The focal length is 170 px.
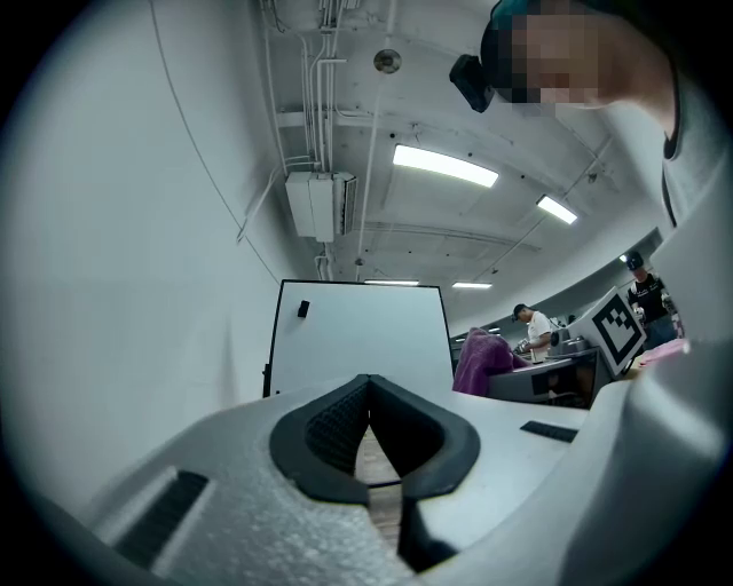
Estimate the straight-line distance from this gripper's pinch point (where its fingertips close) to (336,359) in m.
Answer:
0.987

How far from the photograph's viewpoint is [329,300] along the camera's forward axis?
1.156 metres

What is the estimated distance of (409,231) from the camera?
9.528ft

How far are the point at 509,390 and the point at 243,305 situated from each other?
1.681 meters

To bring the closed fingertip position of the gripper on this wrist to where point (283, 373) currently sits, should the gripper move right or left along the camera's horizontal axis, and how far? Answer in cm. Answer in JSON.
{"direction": "left", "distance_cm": 49.3}

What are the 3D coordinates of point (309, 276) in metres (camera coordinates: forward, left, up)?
(3.887, 1.274, 0.340)

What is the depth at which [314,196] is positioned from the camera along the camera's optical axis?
175.5 cm

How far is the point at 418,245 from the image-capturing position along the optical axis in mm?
3678

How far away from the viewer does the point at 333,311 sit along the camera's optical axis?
1.129 metres

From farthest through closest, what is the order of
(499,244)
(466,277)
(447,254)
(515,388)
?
1. (466,277)
2. (447,254)
3. (499,244)
4. (515,388)

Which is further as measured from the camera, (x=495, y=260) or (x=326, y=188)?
(x=495, y=260)

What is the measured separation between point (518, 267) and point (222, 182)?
576.2 centimetres

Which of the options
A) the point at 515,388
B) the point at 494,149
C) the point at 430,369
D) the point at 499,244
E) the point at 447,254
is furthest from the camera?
the point at 447,254

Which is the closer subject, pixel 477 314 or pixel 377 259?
pixel 377 259

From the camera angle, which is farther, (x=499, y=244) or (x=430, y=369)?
(x=499, y=244)

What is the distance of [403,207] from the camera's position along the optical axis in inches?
101.94

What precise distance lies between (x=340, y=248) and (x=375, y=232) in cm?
84.9

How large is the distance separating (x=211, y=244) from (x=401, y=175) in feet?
7.478

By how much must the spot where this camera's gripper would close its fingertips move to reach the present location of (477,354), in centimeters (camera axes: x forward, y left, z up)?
(3.8, -10.2, -0.9)

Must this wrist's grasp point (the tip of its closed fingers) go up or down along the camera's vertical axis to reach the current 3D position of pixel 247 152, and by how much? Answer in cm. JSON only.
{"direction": "up", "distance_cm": 124.9}

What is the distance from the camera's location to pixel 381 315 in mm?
1167

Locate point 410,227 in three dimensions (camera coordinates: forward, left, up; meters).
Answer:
(2.882, -0.792, 1.120)

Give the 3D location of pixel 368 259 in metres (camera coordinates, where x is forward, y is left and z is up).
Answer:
(4.148, -0.073, 0.773)

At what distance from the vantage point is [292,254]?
8.968 feet

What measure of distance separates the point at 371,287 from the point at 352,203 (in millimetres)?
1297

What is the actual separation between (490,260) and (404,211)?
3.033 m

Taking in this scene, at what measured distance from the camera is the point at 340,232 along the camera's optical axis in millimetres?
2390
